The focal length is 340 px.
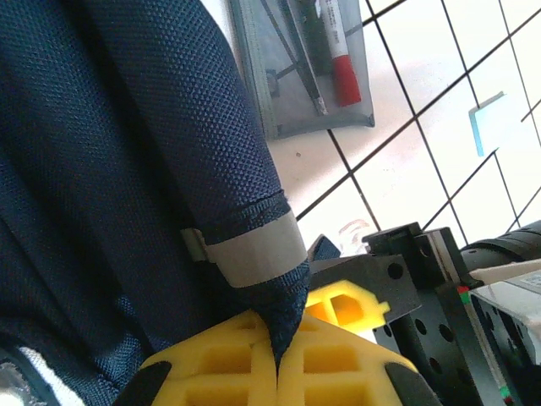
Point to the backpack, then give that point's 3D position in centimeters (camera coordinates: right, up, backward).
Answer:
[102,169], at (-4.2, 0.9, -8.3)

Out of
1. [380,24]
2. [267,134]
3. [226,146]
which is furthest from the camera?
[380,24]

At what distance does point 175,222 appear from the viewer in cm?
9.2

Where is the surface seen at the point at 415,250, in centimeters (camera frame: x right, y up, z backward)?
(6.2, -1.9, -14.2)

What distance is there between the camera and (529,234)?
0.164 meters

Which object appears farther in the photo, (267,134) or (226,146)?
(267,134)

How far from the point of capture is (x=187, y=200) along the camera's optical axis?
0.078m

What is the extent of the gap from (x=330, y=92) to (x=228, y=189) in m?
0.222

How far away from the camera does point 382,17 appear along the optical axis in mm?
301

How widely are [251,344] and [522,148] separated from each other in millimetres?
493

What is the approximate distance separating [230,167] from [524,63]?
19.93 inches

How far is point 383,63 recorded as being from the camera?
11.96 inches

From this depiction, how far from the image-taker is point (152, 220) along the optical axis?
0.289 feet

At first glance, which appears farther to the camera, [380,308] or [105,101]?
[380,308]

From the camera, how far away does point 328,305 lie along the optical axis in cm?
12.1

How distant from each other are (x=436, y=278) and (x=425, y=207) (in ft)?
0.764

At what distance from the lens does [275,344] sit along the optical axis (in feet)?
0.228

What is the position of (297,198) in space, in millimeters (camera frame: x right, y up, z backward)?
(23, 5, -266)
